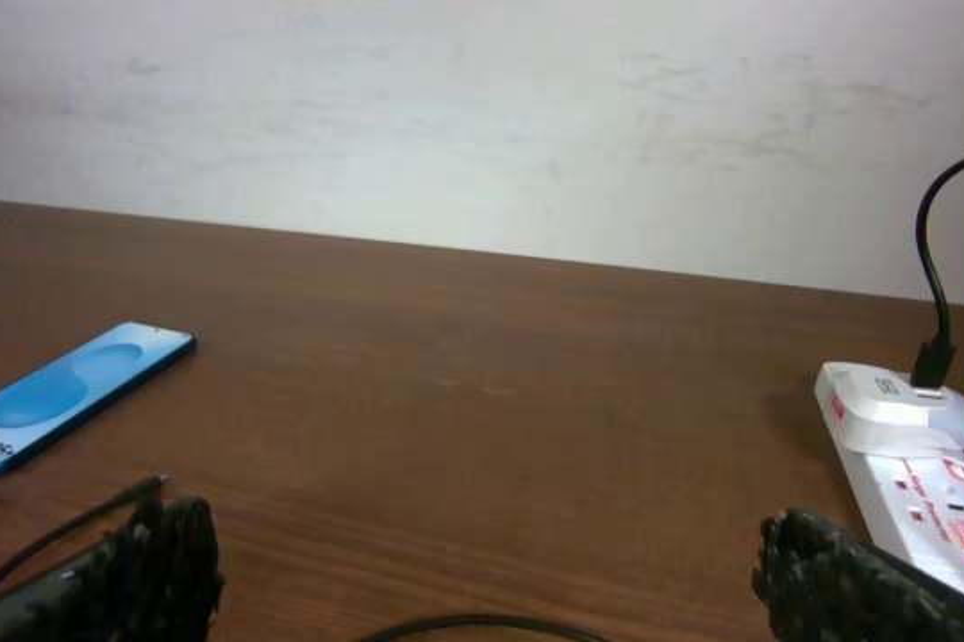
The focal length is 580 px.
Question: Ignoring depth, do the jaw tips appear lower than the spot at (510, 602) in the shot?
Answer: no

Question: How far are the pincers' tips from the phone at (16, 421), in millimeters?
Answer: 408mm

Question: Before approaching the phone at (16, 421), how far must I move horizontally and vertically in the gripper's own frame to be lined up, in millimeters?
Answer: left: 307mm, then down: 139mm

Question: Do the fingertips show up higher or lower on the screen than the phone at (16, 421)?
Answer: lower

